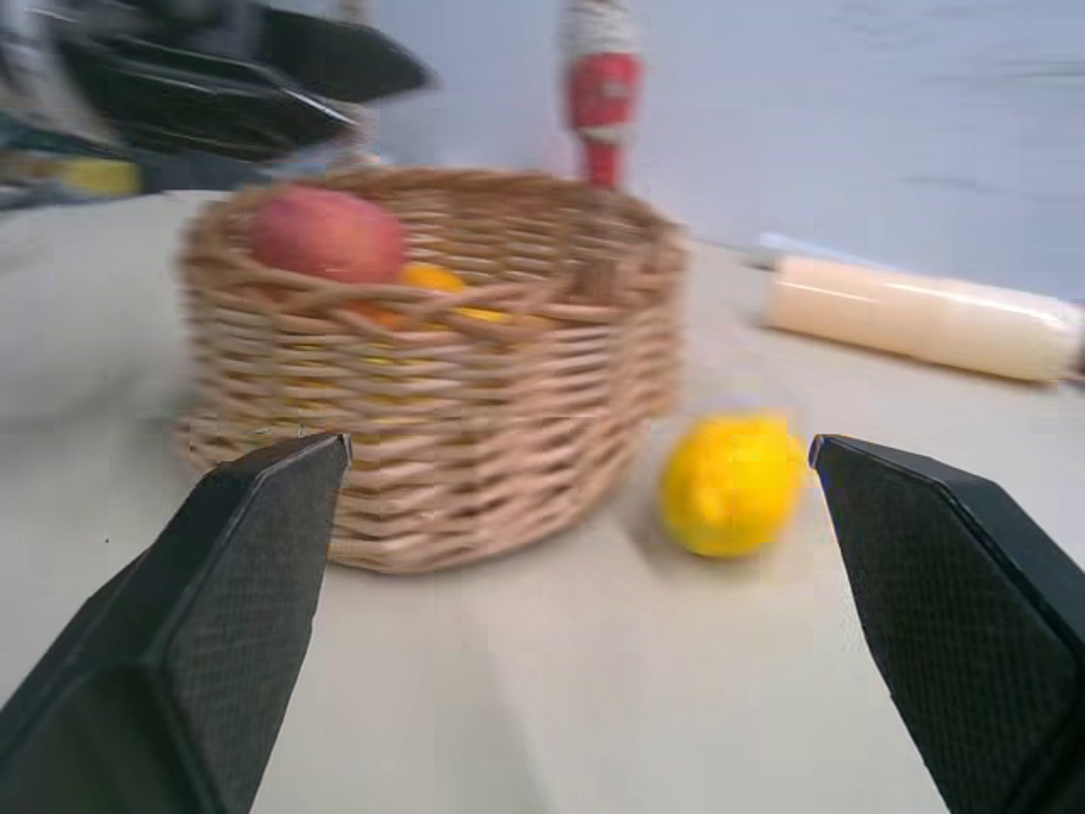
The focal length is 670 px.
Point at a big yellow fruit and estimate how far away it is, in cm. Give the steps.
Pixel: (733, 475)
Edges: (730, 418), (730, 555)
Size in pixels = 555 - 418 = 137 px
Real size ≈ 5.2 cm
Depth = focal length * real size / size in pixels = 670 * 5.2 / 137 = 25.4 cm
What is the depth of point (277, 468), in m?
0.08
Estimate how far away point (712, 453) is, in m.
0.24
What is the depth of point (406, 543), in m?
0.22
